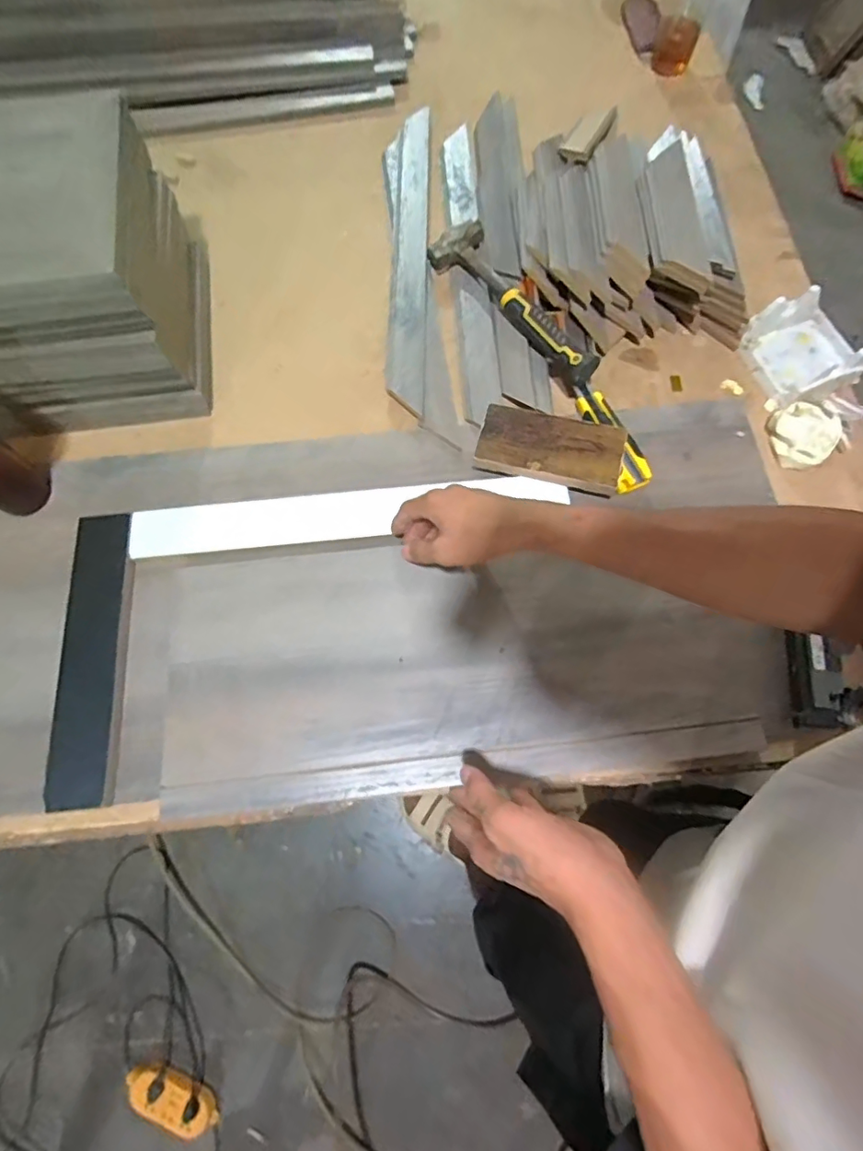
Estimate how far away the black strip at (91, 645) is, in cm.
50.8
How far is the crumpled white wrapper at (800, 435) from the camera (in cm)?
57.2
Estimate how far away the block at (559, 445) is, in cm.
57.1
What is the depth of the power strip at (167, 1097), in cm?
106.9
